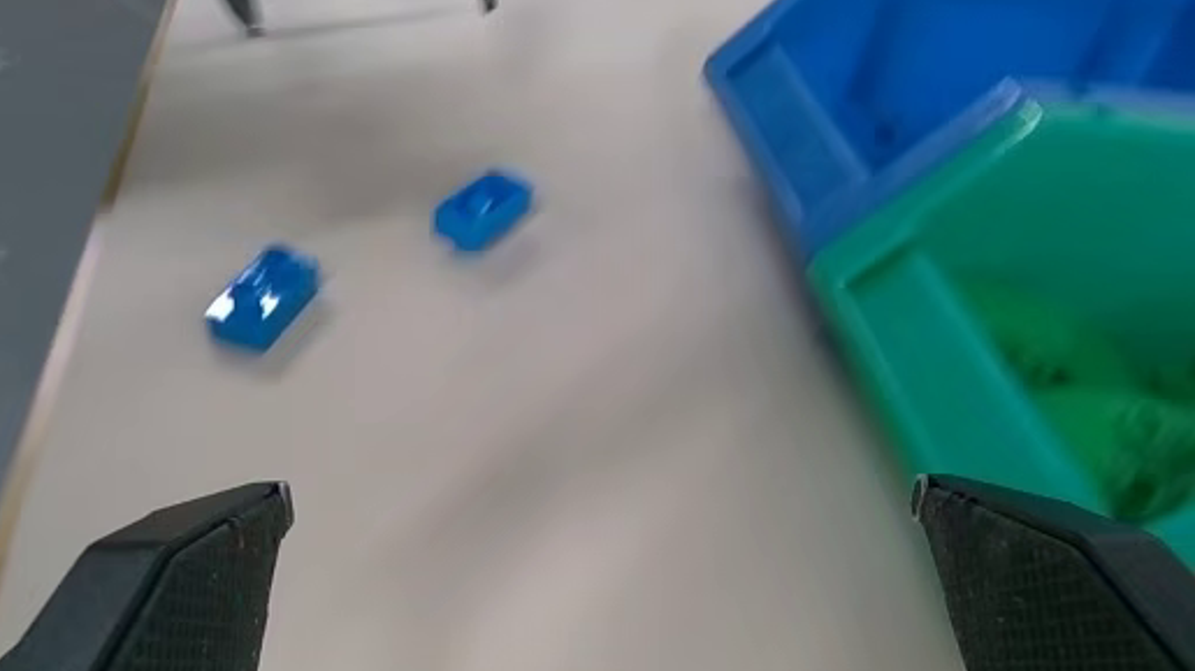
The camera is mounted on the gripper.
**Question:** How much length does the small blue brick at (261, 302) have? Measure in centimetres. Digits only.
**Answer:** 3.0

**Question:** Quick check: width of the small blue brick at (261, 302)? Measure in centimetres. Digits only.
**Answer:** 1.7

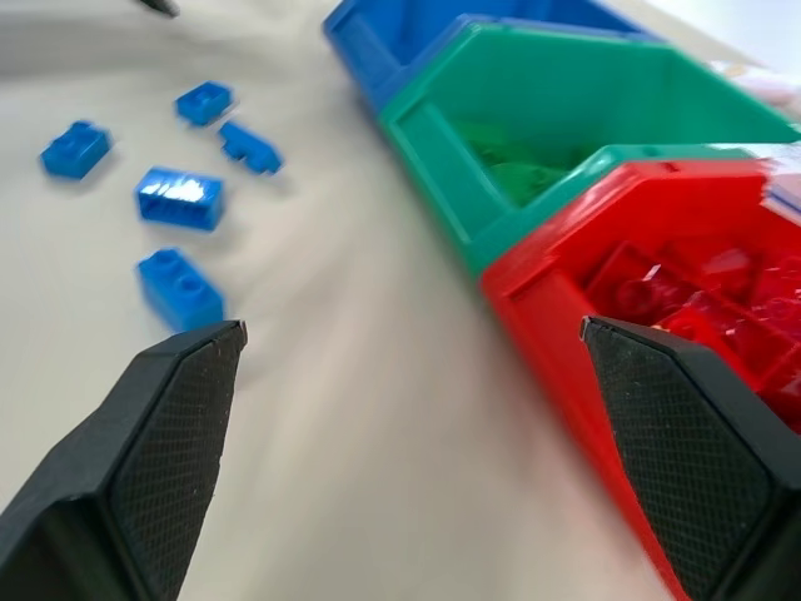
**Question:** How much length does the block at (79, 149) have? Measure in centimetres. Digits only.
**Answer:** 3.1

